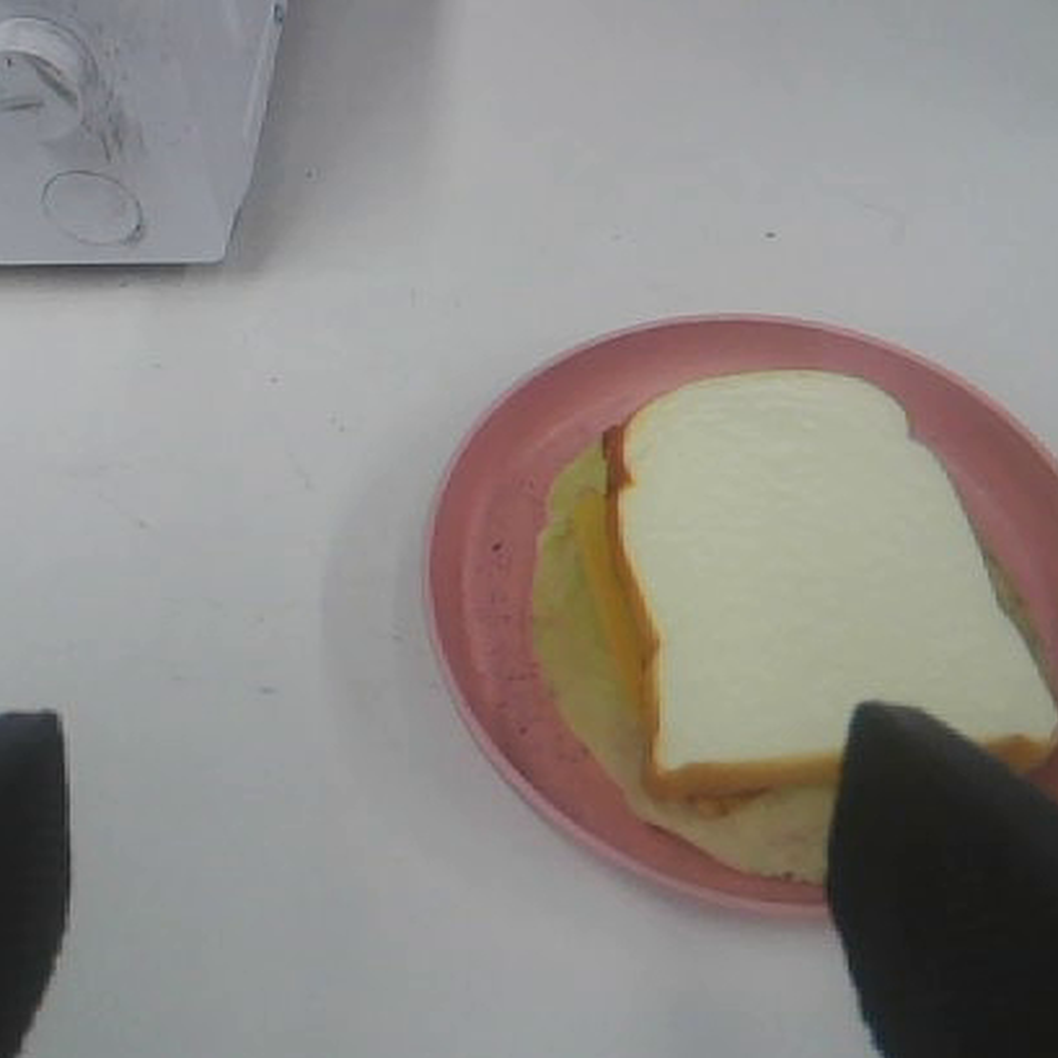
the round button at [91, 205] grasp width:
4 centimetres
